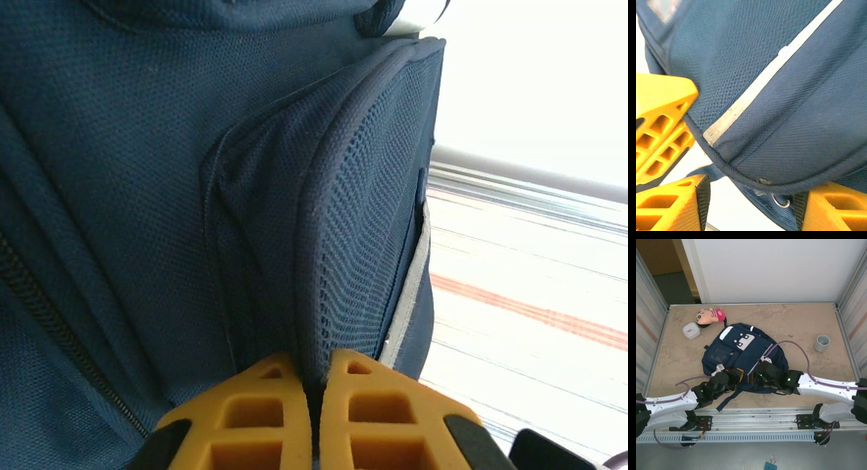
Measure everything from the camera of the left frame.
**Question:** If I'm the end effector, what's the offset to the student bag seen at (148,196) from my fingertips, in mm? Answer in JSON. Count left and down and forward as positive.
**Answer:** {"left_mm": 36, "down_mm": -43, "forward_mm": 8}

